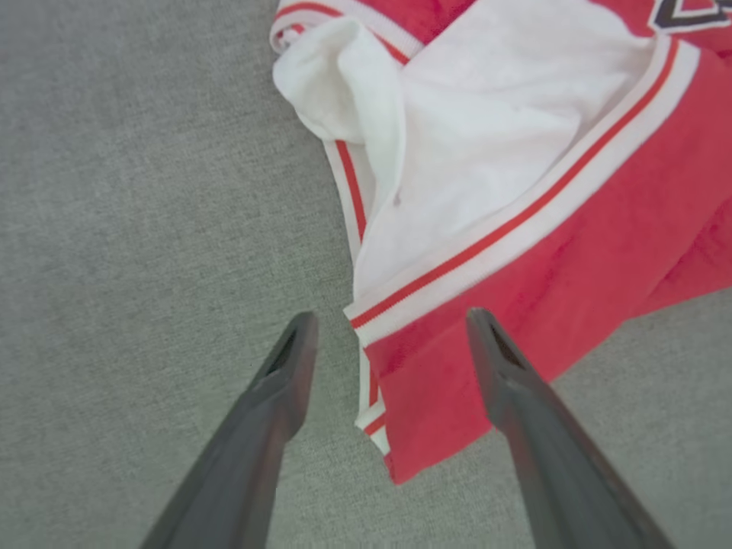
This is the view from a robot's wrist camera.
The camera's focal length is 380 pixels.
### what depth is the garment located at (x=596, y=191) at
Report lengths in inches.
Roughly 5 inches.

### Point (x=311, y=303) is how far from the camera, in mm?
Roughly 147 millimetres.

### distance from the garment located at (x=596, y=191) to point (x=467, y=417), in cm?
Roughly 10 centimetres.

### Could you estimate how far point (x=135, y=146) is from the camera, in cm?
Roughly 15 centimetres.

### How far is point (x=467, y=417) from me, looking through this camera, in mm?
Roughly 137 millimetres.

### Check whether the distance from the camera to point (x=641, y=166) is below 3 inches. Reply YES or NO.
NO.

